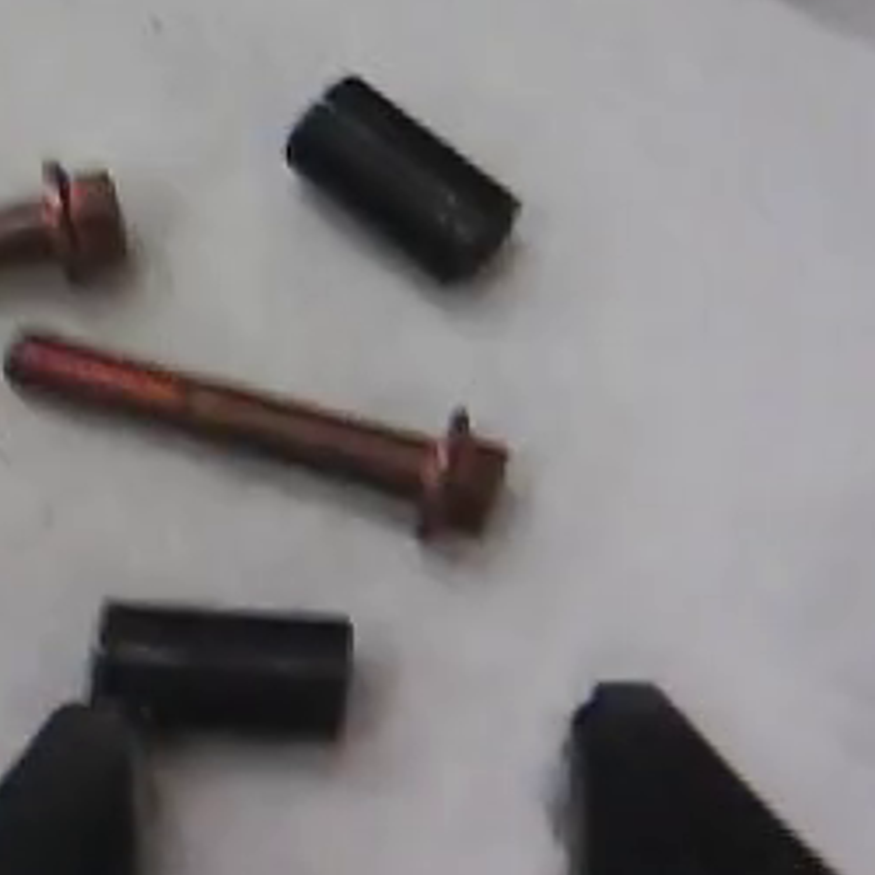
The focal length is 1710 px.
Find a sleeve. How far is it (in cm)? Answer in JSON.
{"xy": [225, 670], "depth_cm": 21.8}
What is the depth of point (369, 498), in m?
0.242
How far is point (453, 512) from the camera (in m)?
0.233
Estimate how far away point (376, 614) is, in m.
0.236
